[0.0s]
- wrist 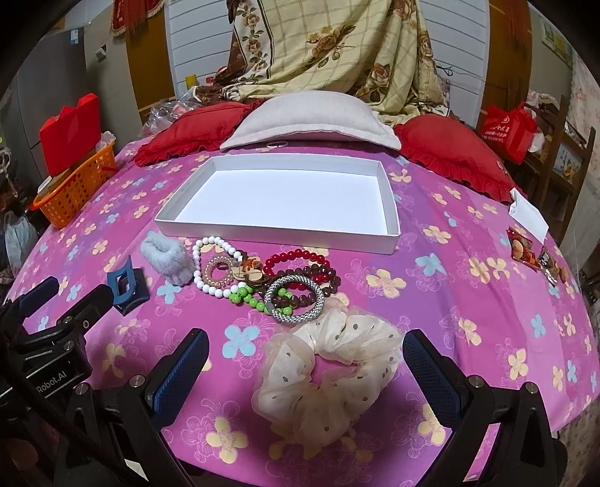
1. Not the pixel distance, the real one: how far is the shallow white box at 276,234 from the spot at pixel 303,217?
approximately 70 mm
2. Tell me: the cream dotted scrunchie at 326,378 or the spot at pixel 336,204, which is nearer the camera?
the cream dotted scrunchie at 326,378
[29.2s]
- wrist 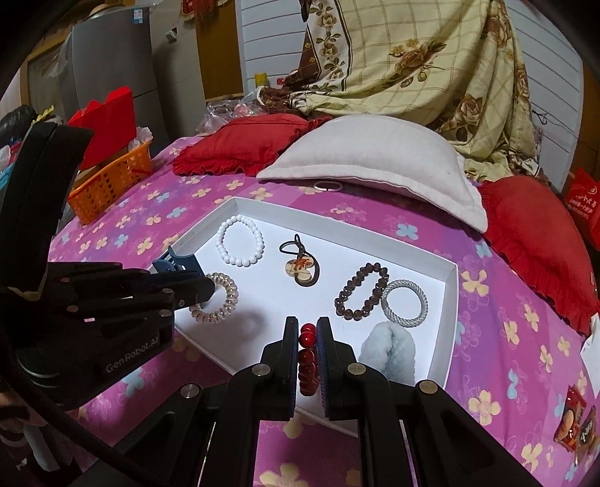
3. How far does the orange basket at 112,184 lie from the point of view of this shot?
approximately 434 mm
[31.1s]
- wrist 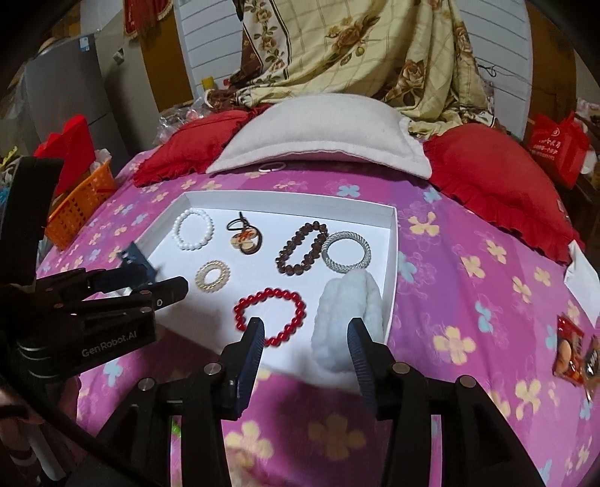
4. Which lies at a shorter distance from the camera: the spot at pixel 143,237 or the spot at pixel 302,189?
the spot at pixel 143,237
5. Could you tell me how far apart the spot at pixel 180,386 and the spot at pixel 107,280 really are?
approximately 143 mm
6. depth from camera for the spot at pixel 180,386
approximately 71 mm
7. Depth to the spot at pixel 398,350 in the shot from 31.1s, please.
approximately 181 mm
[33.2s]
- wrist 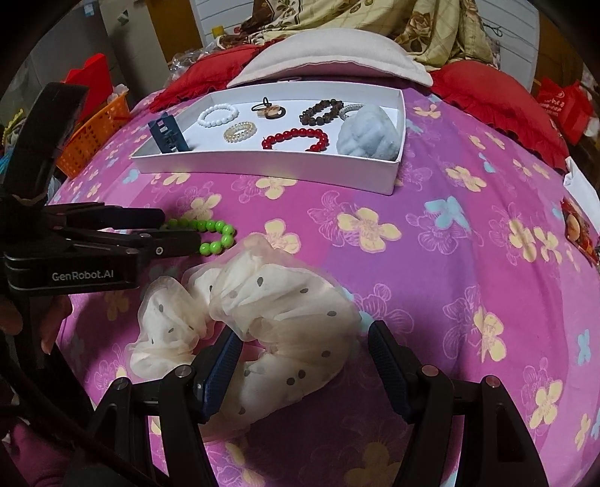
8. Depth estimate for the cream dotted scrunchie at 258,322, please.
approximately 105 mm
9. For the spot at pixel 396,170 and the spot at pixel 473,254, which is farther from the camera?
the spot at pixel 396,170
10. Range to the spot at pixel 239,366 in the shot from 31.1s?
approximately 80 mm
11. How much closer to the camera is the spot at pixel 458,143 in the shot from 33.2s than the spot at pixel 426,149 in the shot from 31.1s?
189 mm
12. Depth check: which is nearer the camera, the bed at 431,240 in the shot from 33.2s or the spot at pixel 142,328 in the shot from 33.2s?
the spot at pixel 142,328 in the shot from 33.2s
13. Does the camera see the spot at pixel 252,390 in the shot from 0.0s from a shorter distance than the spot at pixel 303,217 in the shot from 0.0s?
yes
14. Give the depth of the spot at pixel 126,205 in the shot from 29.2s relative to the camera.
approximately 449 mm
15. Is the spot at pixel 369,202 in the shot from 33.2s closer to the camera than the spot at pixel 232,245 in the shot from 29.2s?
yes
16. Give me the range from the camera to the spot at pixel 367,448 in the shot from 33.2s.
approximately 91 mm
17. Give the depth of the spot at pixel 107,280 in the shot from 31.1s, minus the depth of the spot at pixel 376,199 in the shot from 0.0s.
-208 mm
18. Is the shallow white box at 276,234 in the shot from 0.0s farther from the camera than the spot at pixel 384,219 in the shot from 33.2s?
yes
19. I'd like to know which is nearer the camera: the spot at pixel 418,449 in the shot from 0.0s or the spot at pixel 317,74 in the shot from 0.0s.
the spot at pixel 418,449 in the shot from 0.0s
